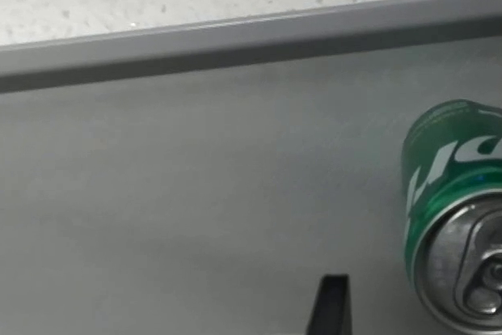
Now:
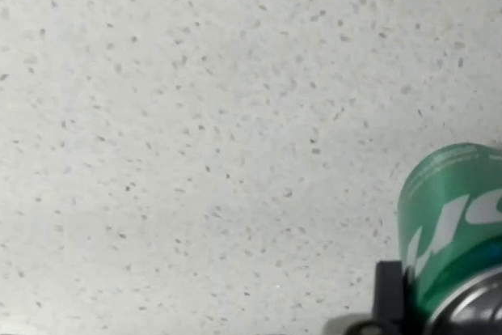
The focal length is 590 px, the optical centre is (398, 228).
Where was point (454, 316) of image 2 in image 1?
moved
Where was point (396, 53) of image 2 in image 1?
out of view
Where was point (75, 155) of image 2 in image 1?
out of view
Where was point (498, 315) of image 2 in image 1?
moved
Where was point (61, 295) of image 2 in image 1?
out of view
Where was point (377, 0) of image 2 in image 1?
out of view
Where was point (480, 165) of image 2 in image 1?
moved
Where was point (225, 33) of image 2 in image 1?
out of view
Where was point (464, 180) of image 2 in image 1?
moved
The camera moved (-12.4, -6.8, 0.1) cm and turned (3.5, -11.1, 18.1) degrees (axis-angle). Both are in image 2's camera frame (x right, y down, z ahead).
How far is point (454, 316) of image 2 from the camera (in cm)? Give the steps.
Same point in image 1: it moved, so can't triangulate
Depth by eye ≈ 13.8 cm
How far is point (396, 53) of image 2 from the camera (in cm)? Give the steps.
Same point in image 1: out of view, so can't triangulate
Depth by eye ≈ 23.6 cm
